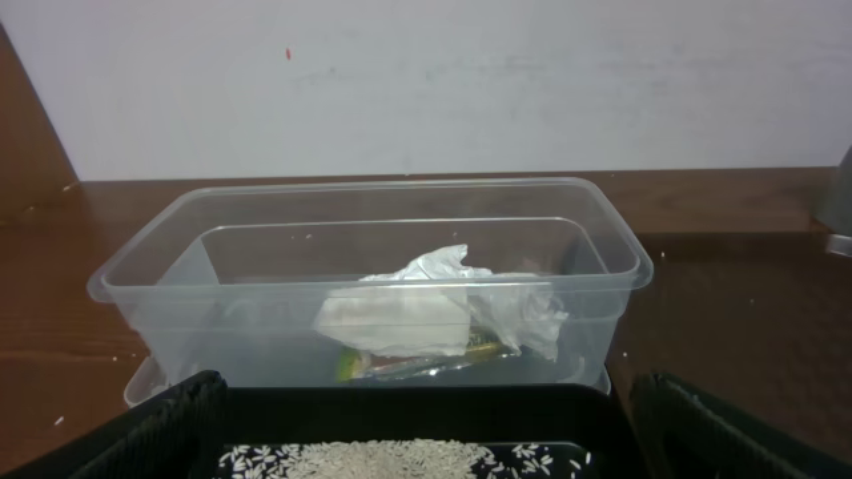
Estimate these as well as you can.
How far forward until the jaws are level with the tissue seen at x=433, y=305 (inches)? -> 5.2 in.
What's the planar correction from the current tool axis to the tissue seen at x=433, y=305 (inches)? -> Right: 0.1 in, down: 2.7 in.
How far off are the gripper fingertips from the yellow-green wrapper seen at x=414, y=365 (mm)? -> 178 mm.
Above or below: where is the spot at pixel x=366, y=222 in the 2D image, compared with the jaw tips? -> Above.
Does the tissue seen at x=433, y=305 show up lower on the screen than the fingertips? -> No.
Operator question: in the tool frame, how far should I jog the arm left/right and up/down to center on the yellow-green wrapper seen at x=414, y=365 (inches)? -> Left: 0.3 in, down: 4.5 in.
